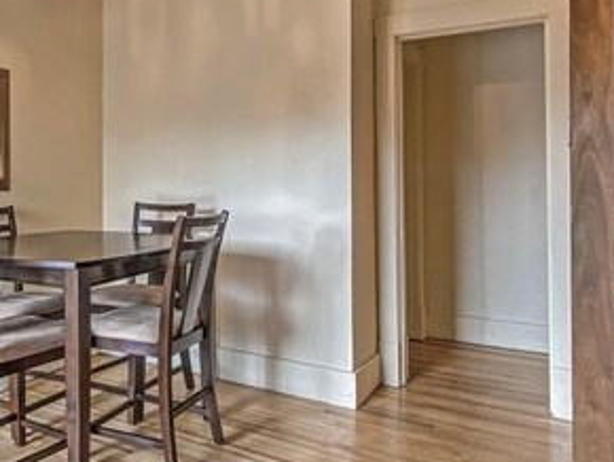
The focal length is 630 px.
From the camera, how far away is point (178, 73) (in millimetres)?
3732

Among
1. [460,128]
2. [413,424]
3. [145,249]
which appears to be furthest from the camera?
[460,128]

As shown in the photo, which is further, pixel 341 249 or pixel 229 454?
pixel 341 249

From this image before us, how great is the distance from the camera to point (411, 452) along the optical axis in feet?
9.24

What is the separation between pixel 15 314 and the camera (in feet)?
8.42

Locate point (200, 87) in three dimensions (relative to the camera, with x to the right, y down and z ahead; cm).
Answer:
(-65, -85, 367)

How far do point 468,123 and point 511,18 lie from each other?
134 centimetres

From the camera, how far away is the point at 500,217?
460 centimetres

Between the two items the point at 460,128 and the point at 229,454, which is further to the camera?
the point at 460,128

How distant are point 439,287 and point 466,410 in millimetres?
1561

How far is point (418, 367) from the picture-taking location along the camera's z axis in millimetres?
4091

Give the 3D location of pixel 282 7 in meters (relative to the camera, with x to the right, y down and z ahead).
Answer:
(-0.15, -1.22, 3.42)

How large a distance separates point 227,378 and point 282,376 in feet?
1.17

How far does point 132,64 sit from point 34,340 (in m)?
2.22

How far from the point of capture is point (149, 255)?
2370 millimetres

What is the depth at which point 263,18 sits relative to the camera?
3475 mm

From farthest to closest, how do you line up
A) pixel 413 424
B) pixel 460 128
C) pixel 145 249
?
pixel 460 128 → pixel 413 424 → pixel 145 249

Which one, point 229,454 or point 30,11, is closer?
point 229,454

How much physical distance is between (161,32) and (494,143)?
2372mm

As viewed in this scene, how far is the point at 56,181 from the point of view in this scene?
3.64 metres

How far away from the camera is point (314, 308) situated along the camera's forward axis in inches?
136

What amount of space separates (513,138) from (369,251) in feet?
5.18

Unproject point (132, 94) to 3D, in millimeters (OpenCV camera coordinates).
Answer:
(-1124, -872, 3873)
